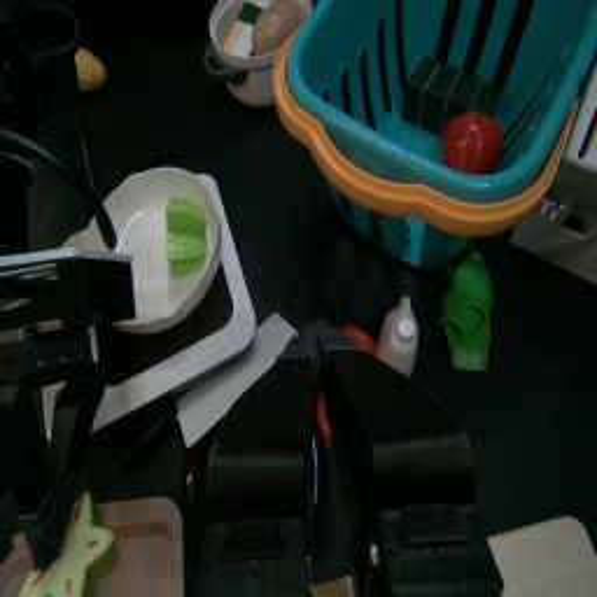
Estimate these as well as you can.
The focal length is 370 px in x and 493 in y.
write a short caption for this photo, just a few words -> robot gripper above toy kitchen items
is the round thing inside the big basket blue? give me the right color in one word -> red
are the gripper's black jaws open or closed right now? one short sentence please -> the gripper looks closed, with its tips together.
For this image, determine the depth of the point at (x=546, y=395). (in inches) -> 10.8 inches.
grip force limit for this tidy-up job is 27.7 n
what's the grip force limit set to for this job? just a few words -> 27.7 n
For my depth test, please say which of the point at (x=143, y=504) and the plastic basket @ (x=374, y=143) is the farther object. -> The point at (x=143, y=504).
